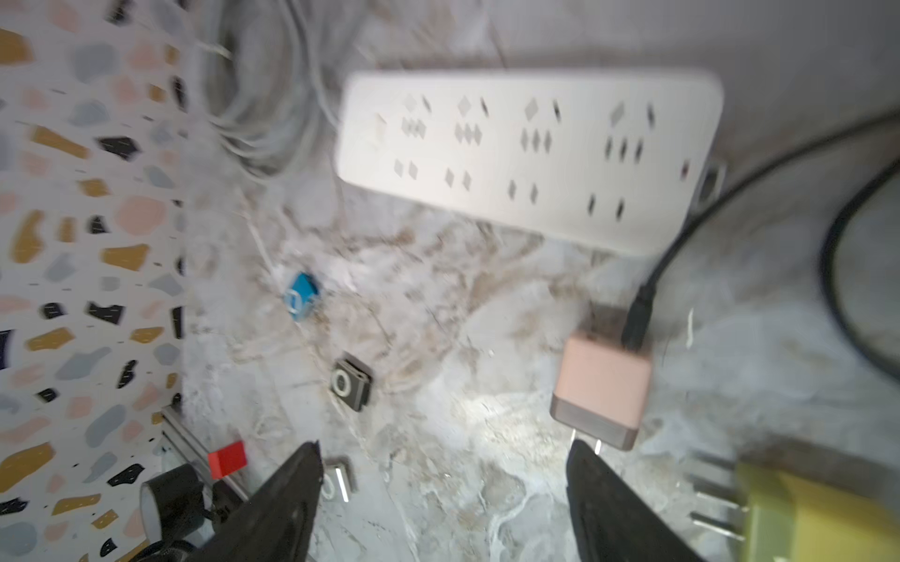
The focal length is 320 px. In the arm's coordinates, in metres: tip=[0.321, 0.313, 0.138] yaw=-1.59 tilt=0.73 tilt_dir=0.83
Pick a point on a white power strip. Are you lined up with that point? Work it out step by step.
White power strip: pixel (570, 155)
Where the gripper would land, going straight down: (553, 365)
Error right in the image ≈ 0.015 m
Error up in the image ≈ 0.110 m
Image right, in the arm's axes = (cos(yaw), sin(yaw)) = (cos(-1.59), sin(-1.59)) = (-0.019, -1.000)
Image up, in the arm's axes = (-sin(yaw), cos(yaw)) = (1.000, -0.019)
Move = error right × image right + error up × image up = 0.015 × (-0.019, -1.000) + 0.110 × (1.000, -0.019) = (0.110, -0.017) m
New position = tip + move = (0.321, 0.313) + (0.110, -0.017) = (0.431, 0.296) m
Length of the move = √(0.110² + (-0.017)²) = 0.111 m
Lined up (within 0.02 m)? 0.111 ≥ 0.02, so no
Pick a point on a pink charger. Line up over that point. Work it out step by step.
Pink charger: pixel (601, 391)
Where the gripper would land, going straight down: (553, 365)
Error right in the image ≈ 0.031 m
Error up in the image ≈ 0.000 m
Image right, in the arm's axes = (cos(yaw), sin(yaw)) = (cos(-1.59), sin(-1.59)) = (-0.019, -1.000)
Image up, in the arm's axes = (-sin(yaw), cos(yaw)) = (1.000, -0.019)
Move = error right × image right + error up × image up = 0.031 × (-0.019, -1.000) + 0.000 × (1.000, -0.019) = (-0.001, -0.031) m
New position = tip + move = (0.321, 0.313) + (-0.001, -0.031) = (0.320, 0.282) m
Length of the move = √((-0.001)² + (-0.031)²) = 0.031 m
Lined up before moving (within 0.02 m)? 0.031 ≥ 0.02, so no
